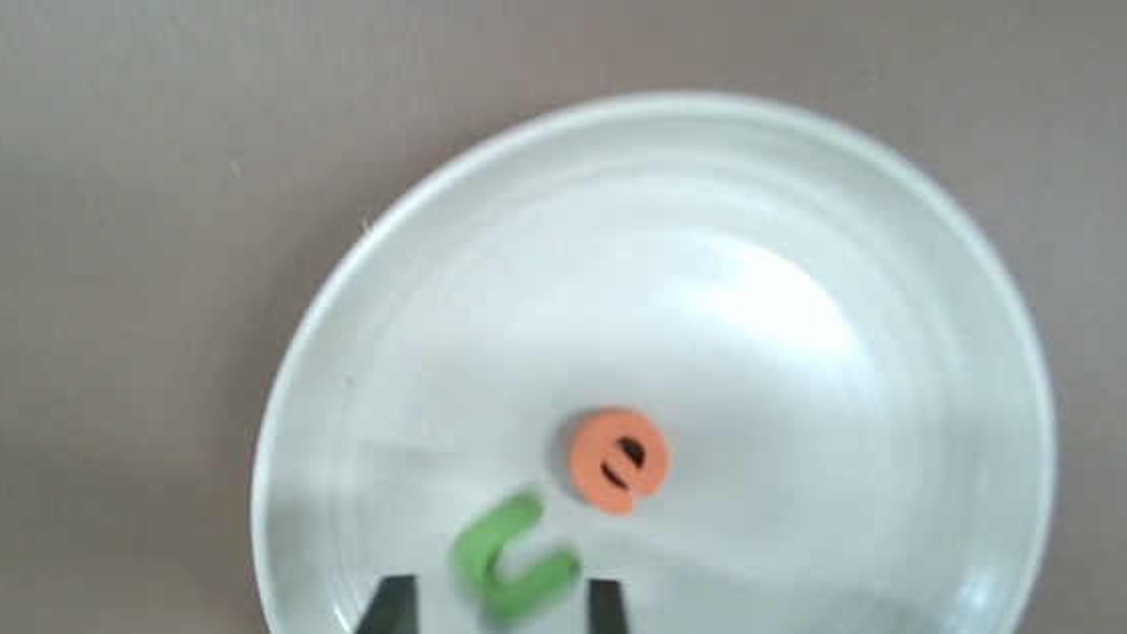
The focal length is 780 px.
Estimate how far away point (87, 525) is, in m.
0.199
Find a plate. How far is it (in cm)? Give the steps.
Pixel: (814, 257)
Opposite edges: (251, 518), (1047, 383)
Size in the image = √((1047 − 251)² + (518 − 383)²) = 807 px
Real size ≈ 19.4 cm
Depth = focal length × real size / size in the image = 780 × 19.4 / 807 = 18.8 cm
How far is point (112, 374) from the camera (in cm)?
19.4
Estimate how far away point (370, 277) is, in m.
0.173
